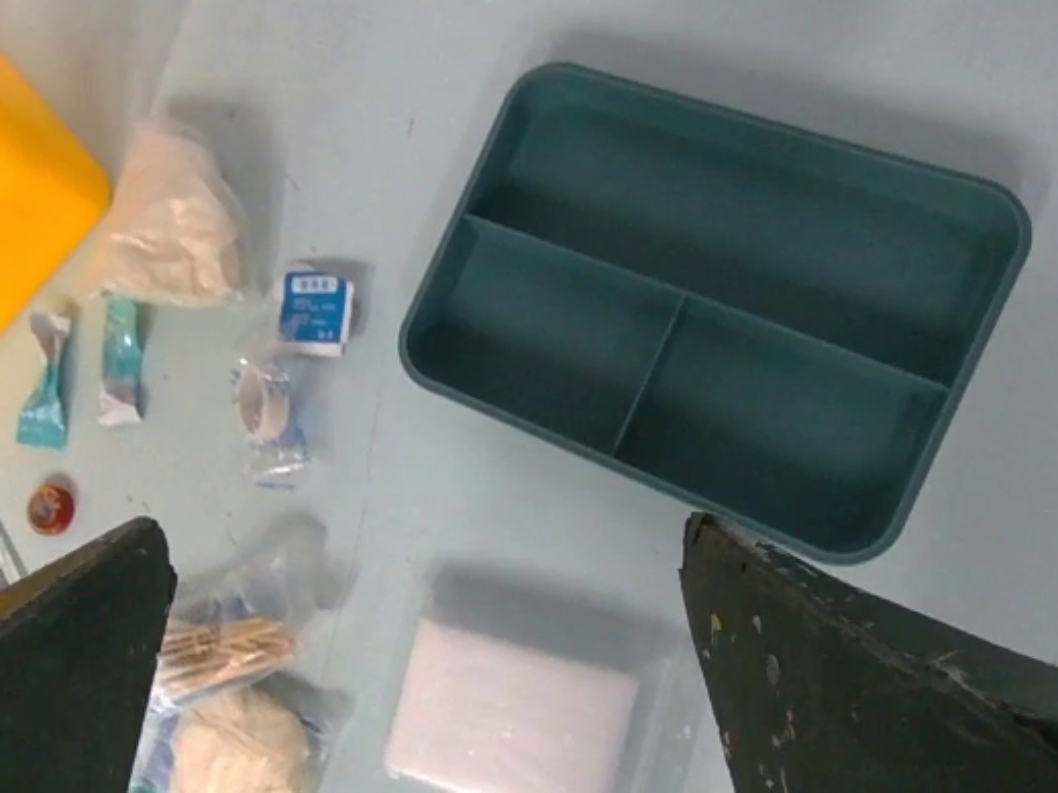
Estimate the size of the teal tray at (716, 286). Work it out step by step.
Actual size: about 21.4 cm
Edge pixels: (470, 181), (960, 395)
Size in the image = sqrt((960 - 470)^2 + (395 - 181)^2) = 535 px
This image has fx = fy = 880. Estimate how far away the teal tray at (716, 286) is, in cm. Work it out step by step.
Distance from the camera = focal length * actual size / size in the image = 880 * 21.4 / 535 = 35.2 cm
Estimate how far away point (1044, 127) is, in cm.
34.5
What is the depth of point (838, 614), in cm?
9.8
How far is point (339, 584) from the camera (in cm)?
41.4
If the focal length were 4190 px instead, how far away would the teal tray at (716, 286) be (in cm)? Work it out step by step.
Distance from the camera = focal length * actual size / size in the image = 4190 * 21.4 / 535 = 167.6 cm
